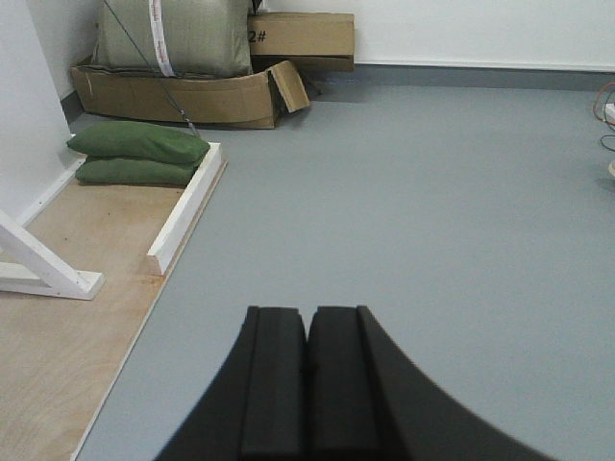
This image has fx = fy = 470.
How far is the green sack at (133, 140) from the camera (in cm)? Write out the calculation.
Physical size ≈ 47.2 cm
Edges: (75, 135), (209, 148)
Size in the image = √((209 - 75)² + (148 - 135)²) = 135 px
Depth = focal length · physical size / size in the image = 470 · 47.2 / 135 = 164.3 cm
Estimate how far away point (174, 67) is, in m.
1.942
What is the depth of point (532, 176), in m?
1.781
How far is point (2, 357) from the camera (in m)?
1.150
